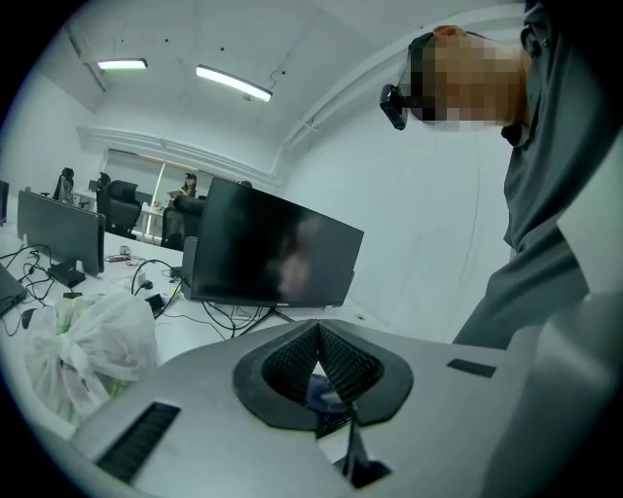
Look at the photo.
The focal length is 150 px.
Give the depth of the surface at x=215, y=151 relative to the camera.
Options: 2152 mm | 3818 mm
2152 mm
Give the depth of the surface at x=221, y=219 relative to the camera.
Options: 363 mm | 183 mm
363 mm
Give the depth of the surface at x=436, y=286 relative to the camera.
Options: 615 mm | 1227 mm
615 mm
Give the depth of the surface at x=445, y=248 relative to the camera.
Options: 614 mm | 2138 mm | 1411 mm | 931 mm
614 mm
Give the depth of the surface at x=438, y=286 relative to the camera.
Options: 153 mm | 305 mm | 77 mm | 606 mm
606 mm
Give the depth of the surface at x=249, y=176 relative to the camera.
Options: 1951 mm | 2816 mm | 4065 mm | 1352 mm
2816 mm
